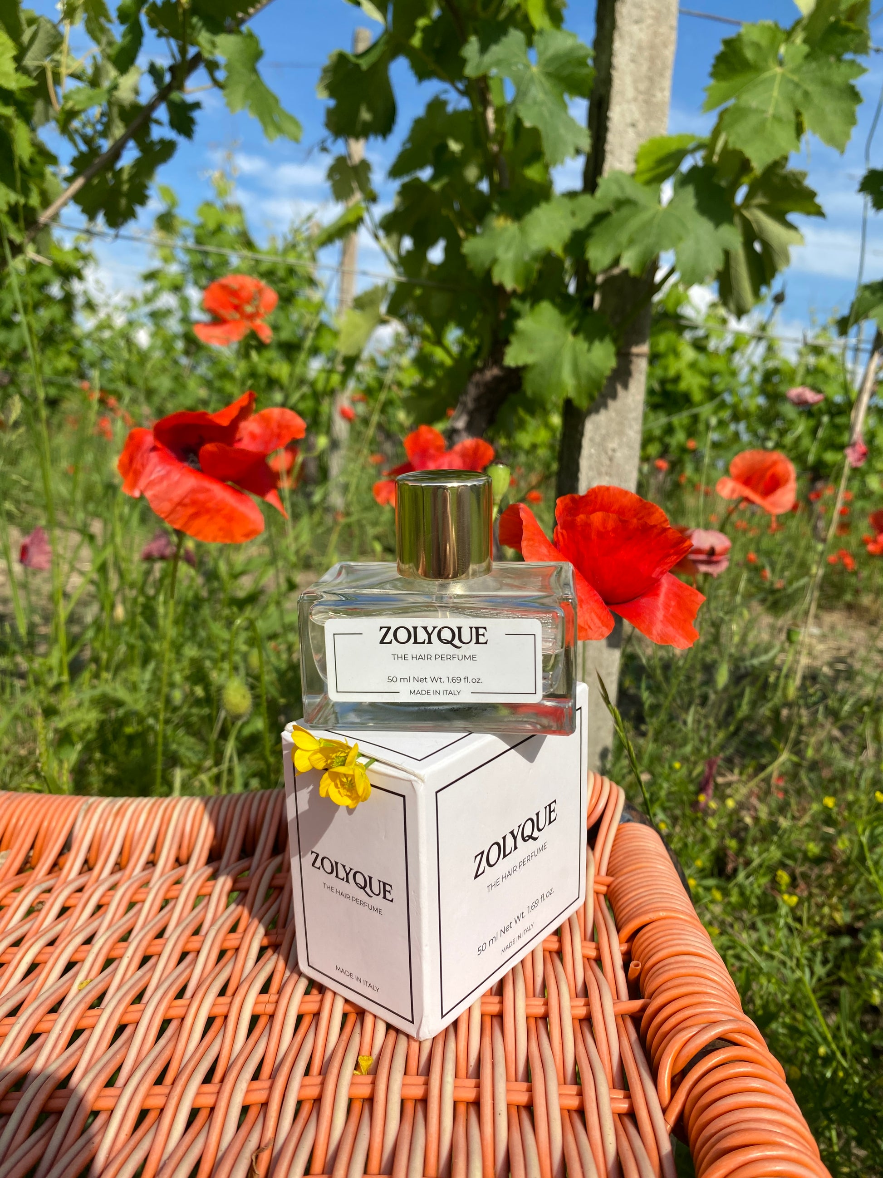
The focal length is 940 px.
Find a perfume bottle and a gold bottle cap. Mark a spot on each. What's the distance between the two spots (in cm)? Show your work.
Perfume bottle: pixel (442, 626), depth: about 23.0 cm
Gold bottle cap: pixel (444, 524), depth: about 23.1 cm
Gap across the image: about 2.5 cm
Depth gap = 23.1 - 23.0 = 0.1 cm
Straight-line distance = sqrt(gap across the image^2 + depth gap^2) = sqrt(2.5^2 + 0.1^2) = 2.5 cm
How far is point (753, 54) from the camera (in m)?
0.400
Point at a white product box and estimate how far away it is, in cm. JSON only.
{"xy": [434, 867], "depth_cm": 22.3}
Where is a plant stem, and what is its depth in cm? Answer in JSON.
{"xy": [165, 656], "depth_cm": 35.0}
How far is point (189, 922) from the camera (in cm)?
27.9
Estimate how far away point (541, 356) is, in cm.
45.2
